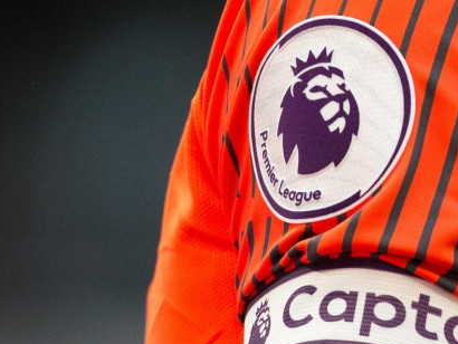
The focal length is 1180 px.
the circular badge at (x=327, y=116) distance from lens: 43.7 centimetres
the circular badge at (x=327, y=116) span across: 6.0 centimetres
